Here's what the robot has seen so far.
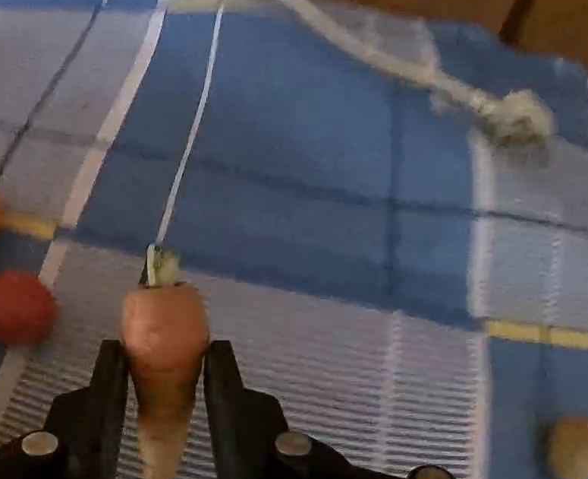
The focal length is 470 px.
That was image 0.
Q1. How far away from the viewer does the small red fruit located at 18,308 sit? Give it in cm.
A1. Approximately 12.8 cm.

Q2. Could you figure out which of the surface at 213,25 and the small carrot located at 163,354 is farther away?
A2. The surface at 213,25.

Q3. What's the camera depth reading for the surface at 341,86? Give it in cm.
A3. Approximately 21.6 cm.

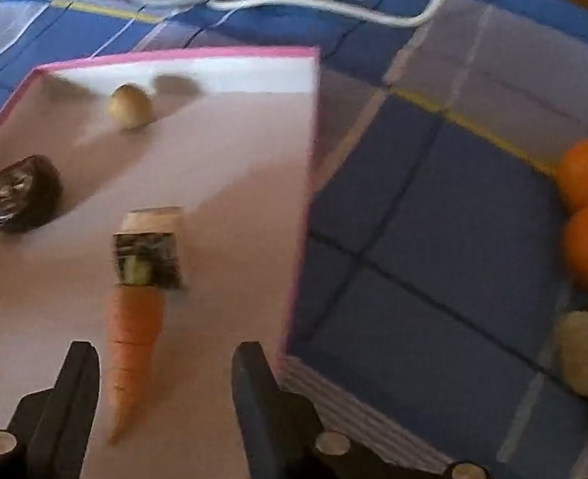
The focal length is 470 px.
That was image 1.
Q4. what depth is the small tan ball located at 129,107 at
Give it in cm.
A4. Approximately 23.8 cm.

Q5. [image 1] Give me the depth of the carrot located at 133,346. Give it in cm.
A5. Approximately 15.8 cm.

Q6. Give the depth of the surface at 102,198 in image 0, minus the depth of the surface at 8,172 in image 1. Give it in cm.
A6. -3.3 cm.

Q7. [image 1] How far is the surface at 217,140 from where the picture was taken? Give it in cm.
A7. Approximately 24.3 cm.

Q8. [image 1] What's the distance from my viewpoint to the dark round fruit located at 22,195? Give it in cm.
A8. Approximately 20.2 cm.

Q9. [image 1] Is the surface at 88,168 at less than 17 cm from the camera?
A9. No.

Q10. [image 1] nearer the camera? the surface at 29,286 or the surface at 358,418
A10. The surface at 358,418.

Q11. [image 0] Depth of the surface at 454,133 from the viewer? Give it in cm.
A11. Approximately 20.8 cm.

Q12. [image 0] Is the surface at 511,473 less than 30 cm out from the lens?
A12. Yes.

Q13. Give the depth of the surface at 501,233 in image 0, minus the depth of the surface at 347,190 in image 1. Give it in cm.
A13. -3.2 cm.

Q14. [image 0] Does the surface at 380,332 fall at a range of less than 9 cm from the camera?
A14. No.

